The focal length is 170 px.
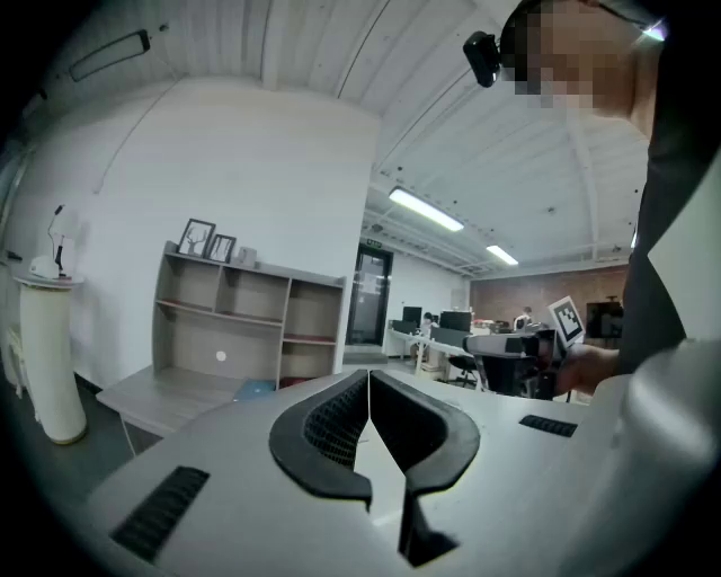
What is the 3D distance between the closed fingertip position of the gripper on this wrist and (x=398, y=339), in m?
4.09

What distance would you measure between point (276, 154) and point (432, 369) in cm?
339.1

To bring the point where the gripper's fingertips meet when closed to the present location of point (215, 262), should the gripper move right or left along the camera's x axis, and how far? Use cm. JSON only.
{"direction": "left", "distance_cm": 64.0}

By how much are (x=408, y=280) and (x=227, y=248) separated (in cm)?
386.5

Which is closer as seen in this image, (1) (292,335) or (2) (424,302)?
(1) (292,335)

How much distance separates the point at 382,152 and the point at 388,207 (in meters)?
1.03

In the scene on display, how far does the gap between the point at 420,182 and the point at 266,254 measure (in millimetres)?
2096

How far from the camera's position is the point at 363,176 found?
1050 millimetres

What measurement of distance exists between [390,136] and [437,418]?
82.68 inches

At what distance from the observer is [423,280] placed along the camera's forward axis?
4318 millimetres

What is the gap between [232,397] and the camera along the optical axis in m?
0.55

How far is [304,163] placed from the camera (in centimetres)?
88.9

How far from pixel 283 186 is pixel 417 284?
152.99 inches

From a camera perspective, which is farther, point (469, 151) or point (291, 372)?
point (469, 151)

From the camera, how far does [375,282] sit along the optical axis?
3.82 meters

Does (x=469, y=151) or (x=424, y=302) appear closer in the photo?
(x=469, y=151)

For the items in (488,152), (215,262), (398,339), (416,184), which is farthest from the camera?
(398,339)

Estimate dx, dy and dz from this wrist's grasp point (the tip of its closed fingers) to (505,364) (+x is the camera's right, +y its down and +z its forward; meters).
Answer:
(0.206, 0.063, 0.091)

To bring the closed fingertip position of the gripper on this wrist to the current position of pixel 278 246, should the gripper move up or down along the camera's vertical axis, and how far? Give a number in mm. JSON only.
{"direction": "up", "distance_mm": 272}

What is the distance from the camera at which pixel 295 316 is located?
83.6cm

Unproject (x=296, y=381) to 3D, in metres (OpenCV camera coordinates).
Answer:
(-0.338, 0.472, 0.761)

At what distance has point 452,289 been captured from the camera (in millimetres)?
4761

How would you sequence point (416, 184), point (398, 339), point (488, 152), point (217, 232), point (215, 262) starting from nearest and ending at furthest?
point (215, 262) < point (217, 232) < point (488, 152) < point (416, 184) < point (398, 339)

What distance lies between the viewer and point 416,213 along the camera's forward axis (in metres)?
2.69

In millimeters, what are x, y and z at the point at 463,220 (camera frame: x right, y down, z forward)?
(1727, -1178, 2594)

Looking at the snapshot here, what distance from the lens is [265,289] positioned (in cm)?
77.9

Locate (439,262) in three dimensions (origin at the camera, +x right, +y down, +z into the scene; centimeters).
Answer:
(200.0, -68.8, 423.7)
